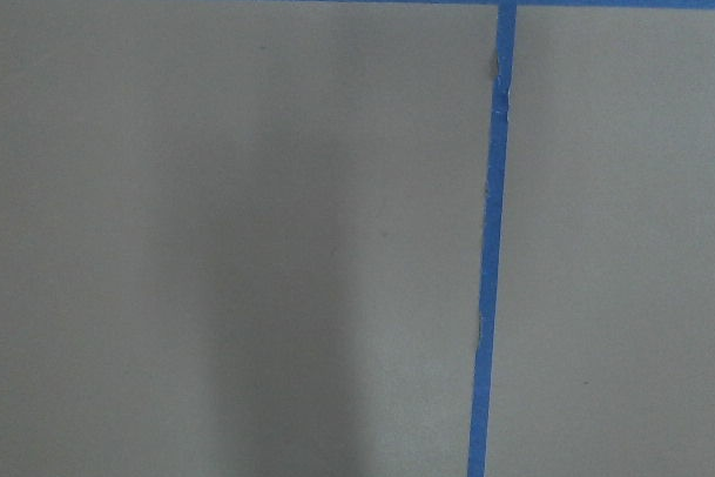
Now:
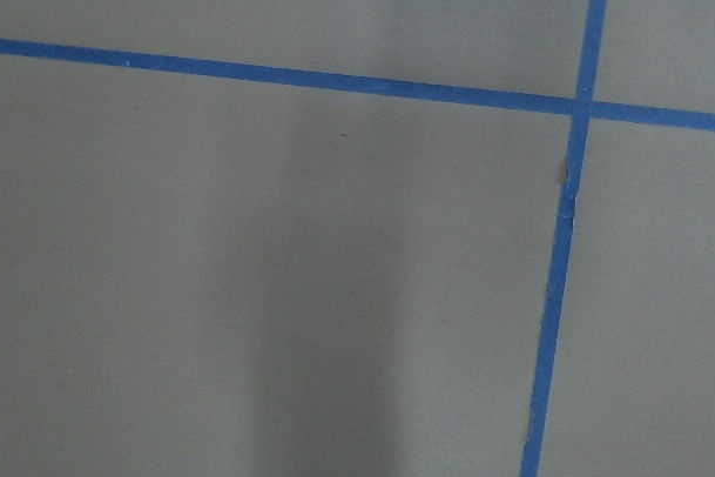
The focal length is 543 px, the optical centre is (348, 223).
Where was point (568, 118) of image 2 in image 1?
[495, 7]
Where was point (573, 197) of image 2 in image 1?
[506, 92]
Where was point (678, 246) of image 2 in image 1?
[615, 132]
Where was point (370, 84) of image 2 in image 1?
out of view
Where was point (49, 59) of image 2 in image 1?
out of view
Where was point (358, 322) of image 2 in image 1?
[298, 244]
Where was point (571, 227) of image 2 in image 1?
[506, 123]
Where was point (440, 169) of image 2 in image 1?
[367, 75]
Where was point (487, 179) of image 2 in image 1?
[417, 80]
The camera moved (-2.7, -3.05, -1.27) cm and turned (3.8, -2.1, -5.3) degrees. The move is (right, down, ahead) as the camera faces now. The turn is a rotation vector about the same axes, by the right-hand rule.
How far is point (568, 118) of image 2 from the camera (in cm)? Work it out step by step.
Match in image 1: (495, 7)
Lens distortion: small
Without the rotation = (495, 7) rotated by (-3.8, 2.1, 5.3) degrees = (530, 61)
Disparity in y = 61 - 118 = -57 px
Pixels from centre = 61 - 223 = -162 px
Depth = (focal length * move down - pixels from centre * move ahead) / disparity = (543 * (-3.05) - (-162) * (-1.27)) / (-57) = (-1656.15 - 205.74) / (-57) = -1861.89 / (-57) = 32.7 cm
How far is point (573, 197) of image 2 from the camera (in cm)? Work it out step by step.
Match in image 1: (506, 92)
Lens distortion: small
Without the rotation = (506, 92) rotated by (-3.8, 2.1, 5.3) degrees = (535, 144)
Disparity in y = 144 - 197 = -53 px
Pixels from centre = 144 - 223 = -79 px
Depth = (focal length * move down - pixels from centre * move ahead) / disparity = (543 * (-3.05) - (-79) * (-1.27)) / (-53) = (-1656.15 - 100.33) / (-53) = -1756.48 / (-53) = 33.1 cm
